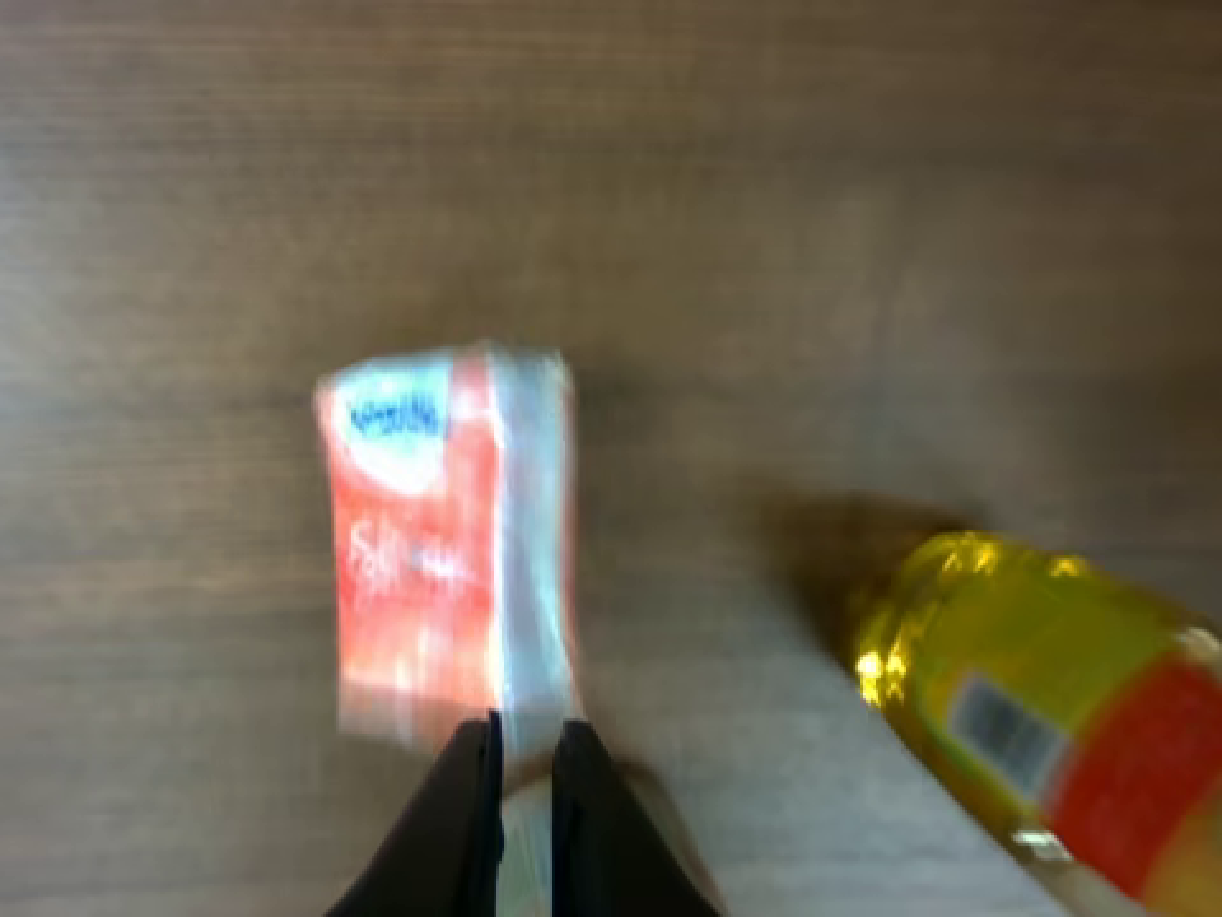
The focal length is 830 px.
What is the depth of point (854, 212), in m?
0.212
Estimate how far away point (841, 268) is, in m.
0.215
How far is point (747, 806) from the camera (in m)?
0.243
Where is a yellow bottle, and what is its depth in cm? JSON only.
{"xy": [1141, 760], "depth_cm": 14.7}
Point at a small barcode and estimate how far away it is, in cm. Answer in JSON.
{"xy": [1001, 729], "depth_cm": 17.7}
